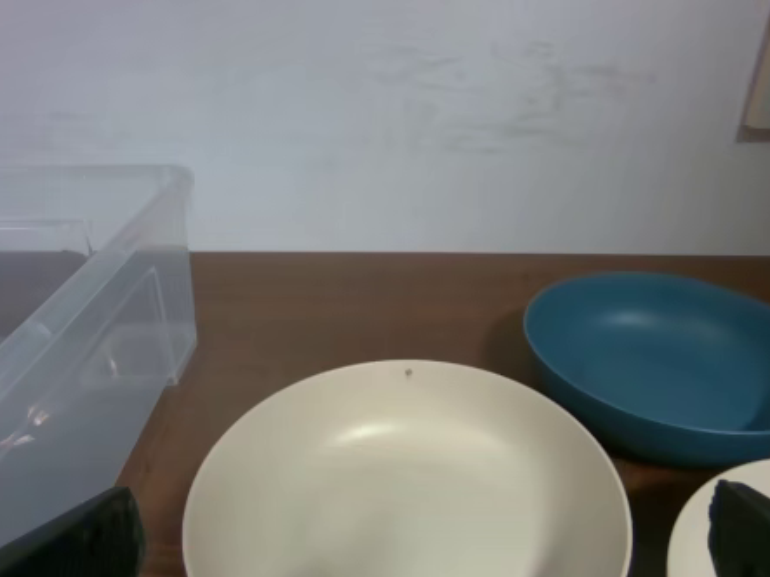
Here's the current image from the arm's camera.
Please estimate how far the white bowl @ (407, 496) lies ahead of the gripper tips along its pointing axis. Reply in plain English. The fingertips would draw level with the white bowl @ (407, 496) after a forward move of 0.177 m.
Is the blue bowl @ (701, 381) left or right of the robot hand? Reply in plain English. With respect to the fingers, the blue bowl @ (701, 381) is located on the right.
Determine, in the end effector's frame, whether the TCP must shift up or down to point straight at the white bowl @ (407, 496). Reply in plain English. For pointing at the white bowl @ (407, 496), the required vertical shift in the gripper's own frame is down.
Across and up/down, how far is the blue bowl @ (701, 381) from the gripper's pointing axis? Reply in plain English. To center the blue bowl @ (701, 381) on the tool axis, the gripper moves 0.215 m to the right and 0.152 m down.
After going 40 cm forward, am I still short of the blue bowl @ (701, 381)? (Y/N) N
